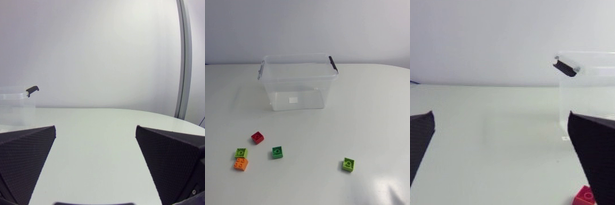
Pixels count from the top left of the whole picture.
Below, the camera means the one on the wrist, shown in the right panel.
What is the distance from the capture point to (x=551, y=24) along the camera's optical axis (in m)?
0.738

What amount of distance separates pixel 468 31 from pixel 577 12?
1.381 ft

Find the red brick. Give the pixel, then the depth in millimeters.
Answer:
(585, 198), 271 millimeters

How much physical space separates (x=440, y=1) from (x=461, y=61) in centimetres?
24.2

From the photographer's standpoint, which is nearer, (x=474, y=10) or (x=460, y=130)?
(x=460, y=130)

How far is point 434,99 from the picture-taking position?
0.653 m

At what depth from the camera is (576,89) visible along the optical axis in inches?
15.42

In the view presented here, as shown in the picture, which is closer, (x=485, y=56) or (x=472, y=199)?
(x=472, y=199)

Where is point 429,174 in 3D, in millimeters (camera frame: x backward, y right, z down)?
(-333, -139, 129)

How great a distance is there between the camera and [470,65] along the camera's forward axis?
0.784m

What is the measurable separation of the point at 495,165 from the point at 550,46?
1.770ft

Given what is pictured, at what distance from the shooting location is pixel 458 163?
0.372 metres

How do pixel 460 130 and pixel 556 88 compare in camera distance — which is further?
pixel 556 88

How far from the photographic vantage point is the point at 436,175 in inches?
13.14

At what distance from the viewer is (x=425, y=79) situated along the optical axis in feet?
2.609

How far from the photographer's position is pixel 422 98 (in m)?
0.656

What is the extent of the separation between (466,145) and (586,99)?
253mm

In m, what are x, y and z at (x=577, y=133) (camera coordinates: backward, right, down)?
(-0.100, 0.032, 0.016)
